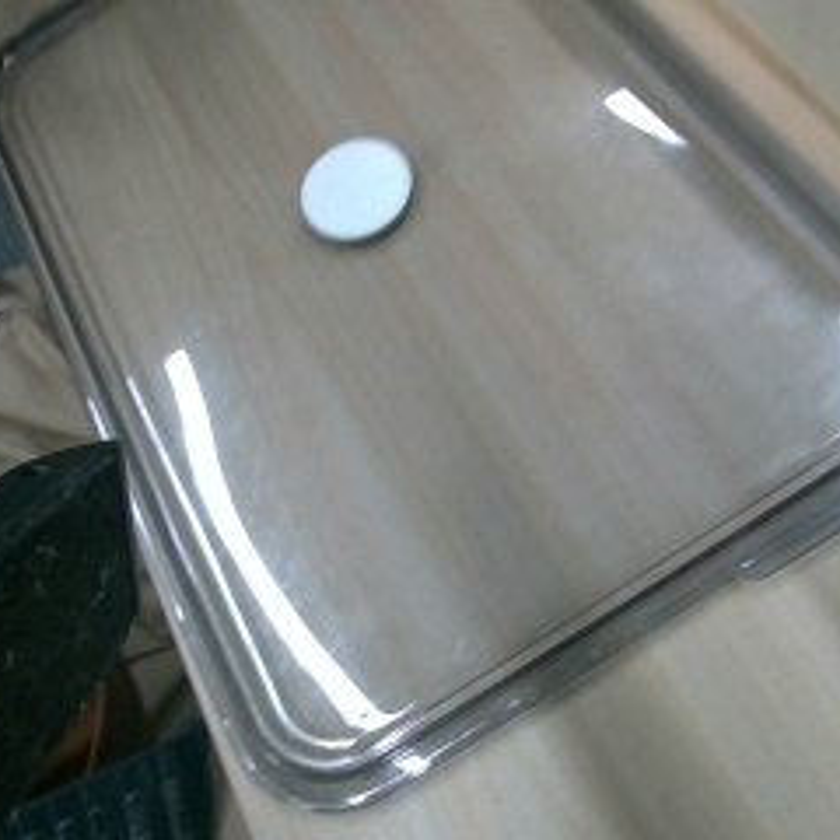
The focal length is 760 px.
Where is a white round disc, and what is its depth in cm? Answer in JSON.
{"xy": [355, 190], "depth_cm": 23.1}
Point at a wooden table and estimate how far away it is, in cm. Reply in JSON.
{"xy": [778, 698], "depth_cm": 16.9}
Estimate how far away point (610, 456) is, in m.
0.19
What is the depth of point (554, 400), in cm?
20.2
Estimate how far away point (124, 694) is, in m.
0.23
